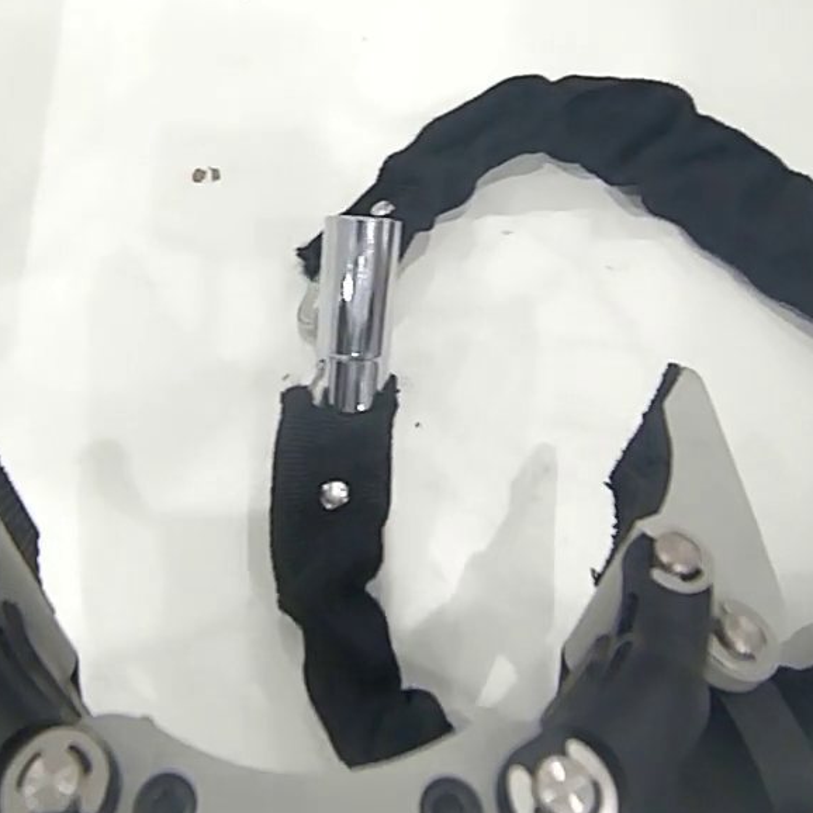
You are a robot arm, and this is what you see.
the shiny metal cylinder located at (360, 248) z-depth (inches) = 6.4
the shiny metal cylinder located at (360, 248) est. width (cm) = 1.7
